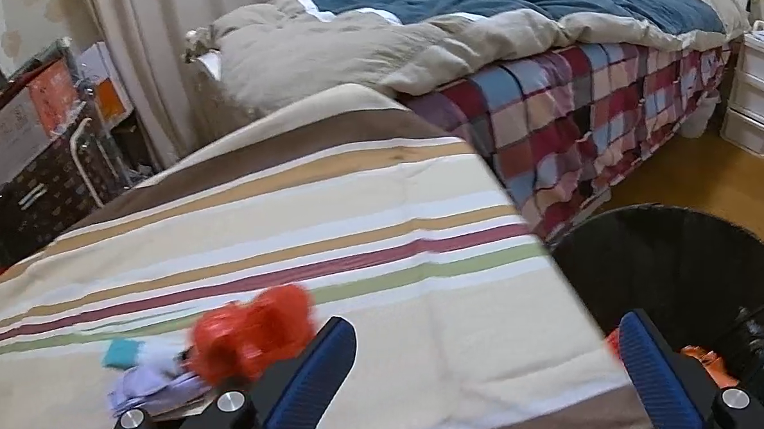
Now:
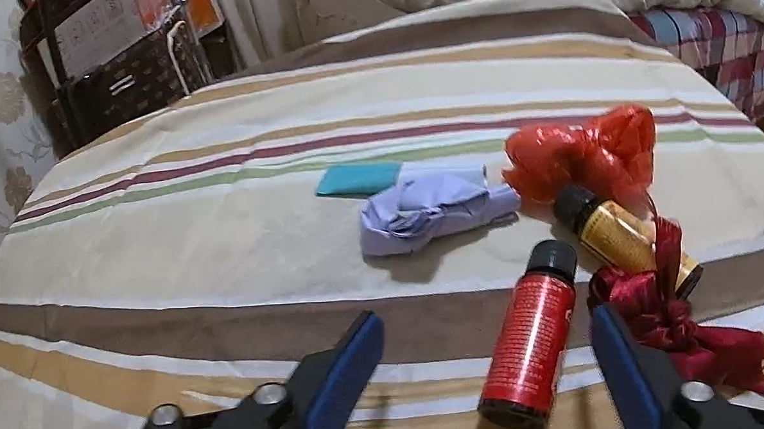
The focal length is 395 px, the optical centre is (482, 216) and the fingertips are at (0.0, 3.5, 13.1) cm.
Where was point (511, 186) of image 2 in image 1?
[193, 375]
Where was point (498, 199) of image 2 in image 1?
[181, 388]
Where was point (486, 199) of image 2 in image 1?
[170, 390]
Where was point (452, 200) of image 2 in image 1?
[145, 392]
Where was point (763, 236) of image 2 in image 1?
[445, 423]
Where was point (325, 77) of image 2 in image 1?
[132, 230]
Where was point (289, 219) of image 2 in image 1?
[88, 386]
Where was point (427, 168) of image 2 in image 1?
[153, 350]
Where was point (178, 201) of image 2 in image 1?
[39, 357]
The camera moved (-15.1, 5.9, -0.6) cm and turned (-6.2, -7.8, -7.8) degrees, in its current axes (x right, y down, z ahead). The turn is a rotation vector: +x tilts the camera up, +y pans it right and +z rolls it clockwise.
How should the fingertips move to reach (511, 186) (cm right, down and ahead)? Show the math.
Same point in image 1: (193, 375)
Lens distortion: too large to triangulate
Estimated depth ≈ 18.5 cm
Right of the camera = (x - centre x) × depth / focal length = (511 - 482) × 18.5 / 395 = 1.4 cm
Down from the camera = (y - centre y) × depth / focal length = (186 - 216) × 18.5 / 395 = -1.4 cm
From the fingertips = (right, down, depth) - fingertips = (1.4, -1.4, 18.5) - (0.0, 3.5, 13.1) = (1.4, -4.9, 5.4) cm
Would the fingertips close on that exact spot? no
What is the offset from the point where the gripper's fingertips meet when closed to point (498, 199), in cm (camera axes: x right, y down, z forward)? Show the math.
Same point in image 1: (181, 388)
Lens distortion: too large to triangulate
Estimated depth ≈ 17.7 cm
Right of the camera = (x - centre x) × depth / focal length = (498 - 482) × 17.7 / 395 = 0.7 cm
Down from the camera = (y - centre y) × depth / focal length = (199 - 216) × 17.7 / 395 = -0.8 cm
From the fingertips = (right, down, depth) - fingertips = (0.7, -0.8, 17.7) - (0.0, 3.5, 13.1) = (0.7, -4.3, 4.6) cm
Would the fingertips close on that exact spot? no
